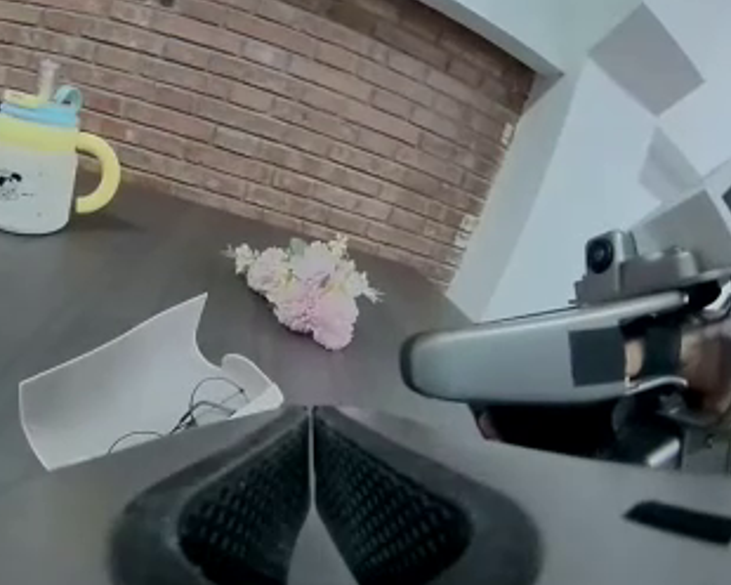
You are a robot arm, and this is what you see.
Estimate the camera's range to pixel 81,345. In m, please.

0.235

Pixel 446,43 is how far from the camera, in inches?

33.3

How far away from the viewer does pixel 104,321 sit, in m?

0.273

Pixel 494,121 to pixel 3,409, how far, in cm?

120.2

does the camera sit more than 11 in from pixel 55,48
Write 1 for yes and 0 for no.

1

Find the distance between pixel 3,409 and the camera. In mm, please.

154

